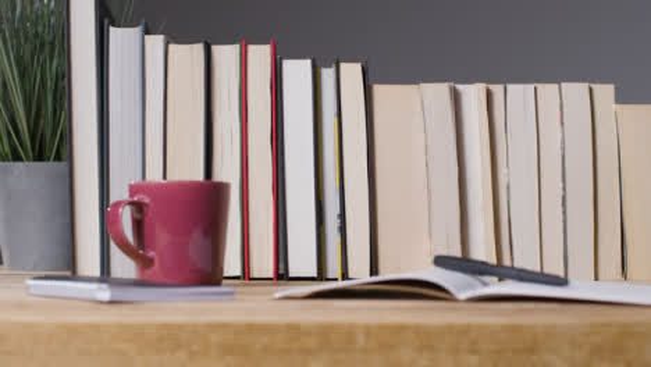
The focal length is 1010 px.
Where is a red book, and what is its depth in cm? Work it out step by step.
Location: (244, 174)
Opposite edges: (244, 41), (246, 280)
Apparent span = √((246 − 244)² + (280 − 41)²) = 239 px
Real span ≈ 24.0 cm
Depth = focal length × real span ÷ apparent span = 1010 × 24.0 ÷ 239 = 101.4 cm
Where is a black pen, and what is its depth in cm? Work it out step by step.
Location: (497, 270)
Opposite edges: (434, 260), (566, 282)
Apparent span = √((566 − 434)² + (282 − 260)²) = 134 px
Real span ≈ 11.5 cm
Depth = focal length × real span ÷ apparent span = 1010 × 11.5 ÷ 134 = 86.7 cm
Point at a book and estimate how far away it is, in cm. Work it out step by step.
Location: (125, 125)
Opposite edges: (120, 275), (125, 28)
Apparent span = √((125 − 120)² + (275 − 28)²) = 247 px
Real span ≈ 24.6 cm
Depth = focal length × real span ÷ apparent span = 1010 × 24.6 ÷ 247 = 100.6 cm
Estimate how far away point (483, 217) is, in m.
1.028
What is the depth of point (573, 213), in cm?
103.4
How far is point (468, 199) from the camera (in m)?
1.035
